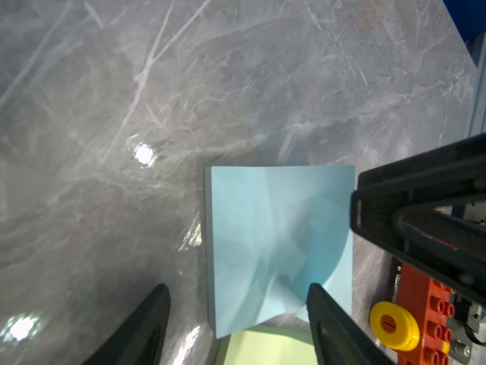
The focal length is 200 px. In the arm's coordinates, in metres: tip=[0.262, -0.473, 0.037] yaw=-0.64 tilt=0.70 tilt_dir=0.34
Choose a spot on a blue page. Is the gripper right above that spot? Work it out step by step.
Blue page: pixel (279, 240)
Where the gripper would land: (234, 289)
Gap right in the picture ≈ 0.024 m
Gap up in the picture ≈ 0.021 m
Picture right, in the arm's axes = (cos(yaw), sin(yaw)) = (cos(-0.64), sin(-0.64)) = (0.802, -0.597)
Picture up, in the arm's axes = (-sin(yaw), cos(yaw)) = (0.597, 0.802)
Move = gap right × picture right + gap up × picture up = 0.024 × (0.802, -0.597) + 0.021 × (0.597, 0.802) = (0.032, 0.003) m
Target = tip + move = (0.262, -0.473) + (0.032, 0.003) = (0.294, -0.470) m
Length of the move = √(0.032² + 0.003²) = 0.032 m
Lined up (within 0.02 m)? 0.032 ≥ 0.02, so no
